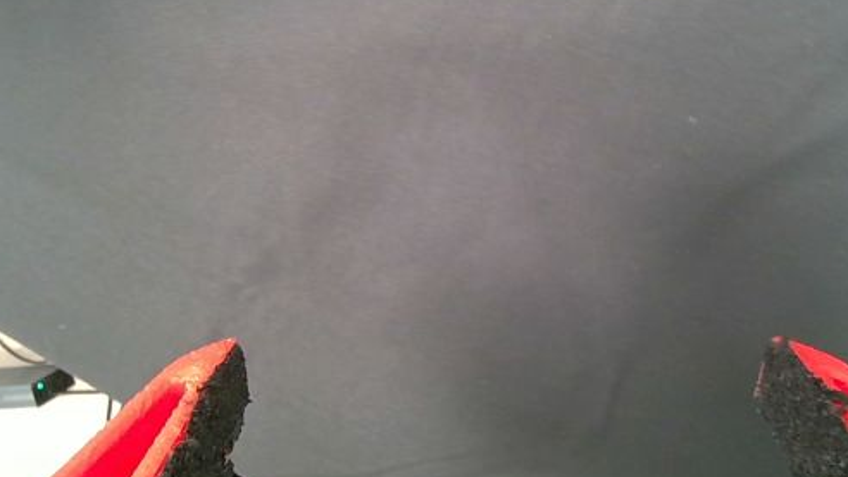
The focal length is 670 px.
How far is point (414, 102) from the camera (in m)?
0.182
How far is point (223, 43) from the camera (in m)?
0.190
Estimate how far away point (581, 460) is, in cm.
19.6
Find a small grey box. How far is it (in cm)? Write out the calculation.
Location: (7, 390)
Edges: (10, 368), (15, 409)
Span in the image = sqrt((15 - 10)^2 + (409 - 368)^2) = 41 px
Real span ≈ 8.9 cm
Depth = focal length * real span / span in the image = 670 * 8.9 / 41 = 145.4 cm
